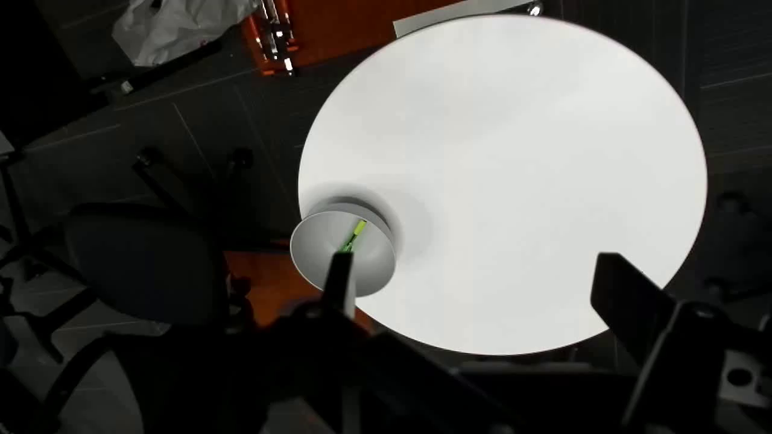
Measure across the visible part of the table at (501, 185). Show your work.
Actual size ≈ 59.3 cm
Opposite edges: (300, 163), (705, 208)
Apparent size = √((705 − 300)² + (208 − 163)²) = 407 px
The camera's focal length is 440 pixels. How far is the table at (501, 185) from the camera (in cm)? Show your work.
Distance = focal length × actual size ÷ apparent size = 440 × 59.3 ÷ 407 = 64.1 cm
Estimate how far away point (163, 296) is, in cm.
131.5
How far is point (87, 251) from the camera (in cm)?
127.1
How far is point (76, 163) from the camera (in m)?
1.638
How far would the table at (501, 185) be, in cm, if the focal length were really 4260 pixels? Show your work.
Distance = focal length × actual size ÷ apparent size = 4260 × 59.3 ÷ 407 = 620.7 cm
